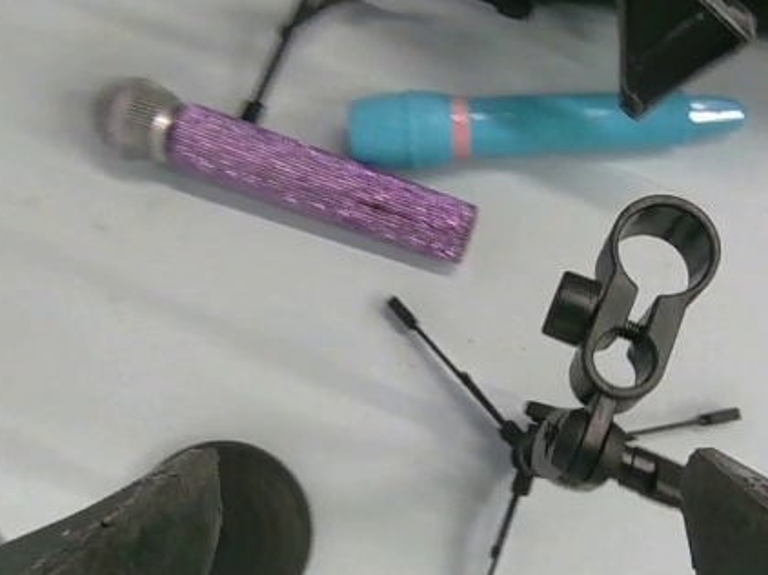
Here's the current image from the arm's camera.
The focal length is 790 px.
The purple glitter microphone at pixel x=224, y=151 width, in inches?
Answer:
Edge to edge, the purple glitter microphone at pixel x=224, y=151 spans 1.6 in.
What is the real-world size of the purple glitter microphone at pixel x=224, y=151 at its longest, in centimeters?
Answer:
The maximum extent of the purple glitter microphone at pixel x=224, y=151 is roughly 23.3 cm.
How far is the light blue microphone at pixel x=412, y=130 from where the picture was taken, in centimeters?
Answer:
The range from the camera to the light blue microphone at pixel x=412, y=130 is 45.1 cm.
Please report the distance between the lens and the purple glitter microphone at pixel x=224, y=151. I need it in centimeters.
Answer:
The distance from the camera to the purple glitter microphone at pixel x=224, y=151 is 46.0 cm.
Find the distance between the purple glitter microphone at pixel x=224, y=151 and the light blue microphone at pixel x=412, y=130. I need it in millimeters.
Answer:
The direct distance between the purple glitter microphone at pixel x=224, y=151 and the light blue microphone at pixel x=412, y=130 works out to 112 mm.
